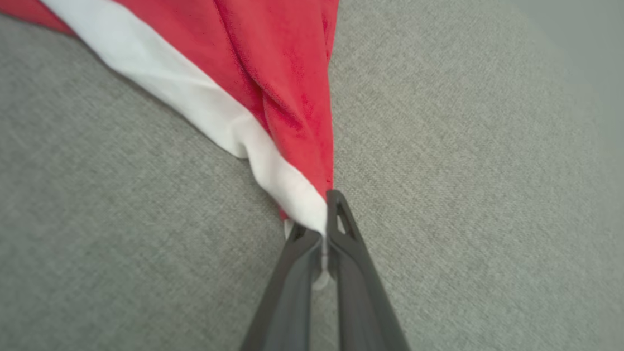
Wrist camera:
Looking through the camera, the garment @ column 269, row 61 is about 0.105 m away.
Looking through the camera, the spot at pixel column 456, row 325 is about 0.114 m away.
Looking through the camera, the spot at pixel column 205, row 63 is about 0.102 m away.
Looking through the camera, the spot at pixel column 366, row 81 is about 0.135 m away.
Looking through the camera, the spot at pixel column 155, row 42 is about 0.098 m away.
